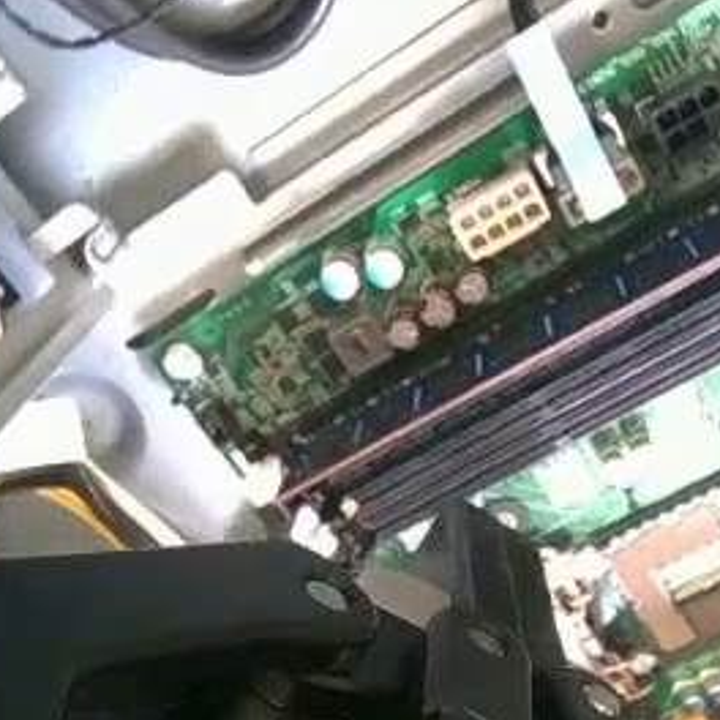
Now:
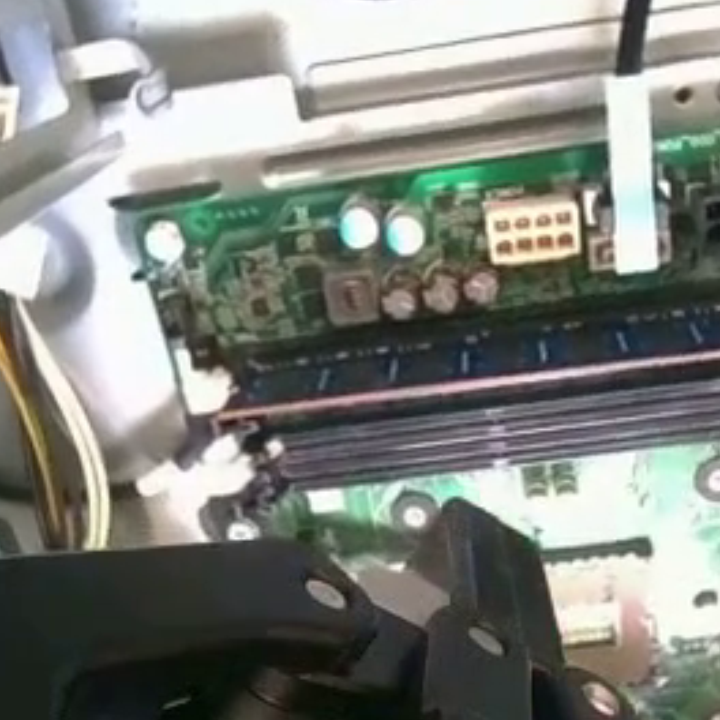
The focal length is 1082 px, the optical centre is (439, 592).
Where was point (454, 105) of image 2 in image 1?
[388, 128]
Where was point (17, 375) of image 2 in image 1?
[109, 525]
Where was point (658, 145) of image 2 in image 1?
[590, 81]
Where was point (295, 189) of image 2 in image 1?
[276, 267]
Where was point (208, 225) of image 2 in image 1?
[215, 330]
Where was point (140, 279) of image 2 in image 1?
[177, 402]
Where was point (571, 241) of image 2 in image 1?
[538, 209]
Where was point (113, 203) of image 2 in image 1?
[130, 345]
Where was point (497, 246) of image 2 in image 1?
[471, 244]
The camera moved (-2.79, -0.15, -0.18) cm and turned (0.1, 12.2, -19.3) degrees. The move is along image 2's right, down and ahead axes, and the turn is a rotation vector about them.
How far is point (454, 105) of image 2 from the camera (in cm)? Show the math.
Match in image 1: (388, 128)
Lens distortion: small
Corrected for the turn = (388, 128) rotated by (-0.1, -12.2, 19.3) degrees = (317, 93)
Parallax in x = 317 − 454 = -137 px
Pixels from centre = 317 − 439 = -122 px
Depth = (focal length × move right − pixels from centre × move ahead) ÷ parallax = (1082 × (-2.79) − (-122) × (-0.18)) ÷ (-137) = (-3018.78 − 21.96) ÷ (-137) = -3040.74 ÷ (-137) = 22.2 cm
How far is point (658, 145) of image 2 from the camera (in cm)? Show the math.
Match in image 1: (590, 81)
Lens distortion: small
Corrected for the turn = (590, 81) rotated by (-0.1, -12.2, 19.3) degrees = (519, 134)
Parallax in x = 519 − 658 = -139 px
Pixels from centre = 519 − 439 = 80 px
Depth = (focal length × move right − pixels from centre × move ahead) ÷ parallax = (1082 × (-2.79) − 80 × (-0.18)) ÷ (-139) = (-3018.78 − (-14.4)) ÷ (-139) = -3004.38 ÷ (-139) = 21.6 cm
